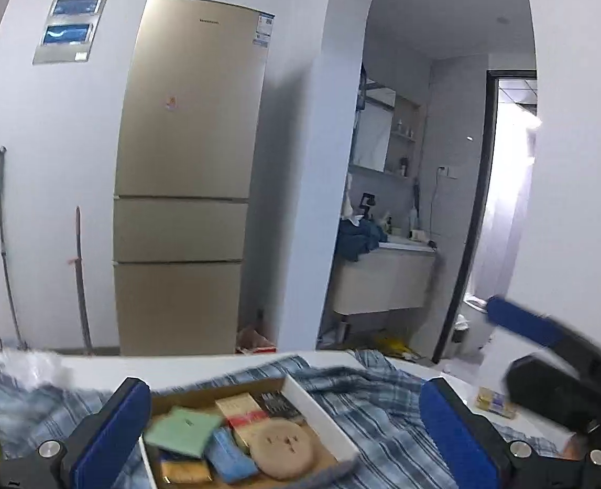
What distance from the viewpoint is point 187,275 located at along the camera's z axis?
1.206 metres

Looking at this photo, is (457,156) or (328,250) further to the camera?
(457,156)

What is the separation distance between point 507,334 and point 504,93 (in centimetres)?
253.9

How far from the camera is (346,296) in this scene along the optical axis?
1.699m

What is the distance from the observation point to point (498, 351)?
59.2cm

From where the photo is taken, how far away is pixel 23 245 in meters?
1.221

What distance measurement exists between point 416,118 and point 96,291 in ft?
7.894

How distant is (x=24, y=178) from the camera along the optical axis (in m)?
1.159

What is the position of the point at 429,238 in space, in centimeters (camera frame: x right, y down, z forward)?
(93.7, -5.8, 220.8)

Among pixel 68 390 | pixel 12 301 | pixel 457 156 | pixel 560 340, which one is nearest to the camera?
pixel 560 340

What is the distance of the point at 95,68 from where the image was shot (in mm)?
1214

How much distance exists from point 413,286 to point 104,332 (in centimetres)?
189.1

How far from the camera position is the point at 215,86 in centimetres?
108.6

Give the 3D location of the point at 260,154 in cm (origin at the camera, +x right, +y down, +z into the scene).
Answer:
(-22.1, -51.5, 177.9)

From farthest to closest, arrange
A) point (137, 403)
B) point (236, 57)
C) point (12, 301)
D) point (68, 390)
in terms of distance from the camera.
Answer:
point (12, 301) → point (236, 57) → point (68, 390) → point (137, 403)

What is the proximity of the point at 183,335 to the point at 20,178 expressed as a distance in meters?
1.199

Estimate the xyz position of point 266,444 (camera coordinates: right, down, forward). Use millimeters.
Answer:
(-38, 235, 327)

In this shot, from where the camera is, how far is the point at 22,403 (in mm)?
257

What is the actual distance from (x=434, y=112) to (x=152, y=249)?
7.090 feet

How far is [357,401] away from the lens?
48.6cm

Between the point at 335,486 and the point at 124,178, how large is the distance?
43.72 inches

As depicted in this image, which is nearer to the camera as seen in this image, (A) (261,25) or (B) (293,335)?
(A) (261,25)

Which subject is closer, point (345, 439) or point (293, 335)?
point (345, 439)
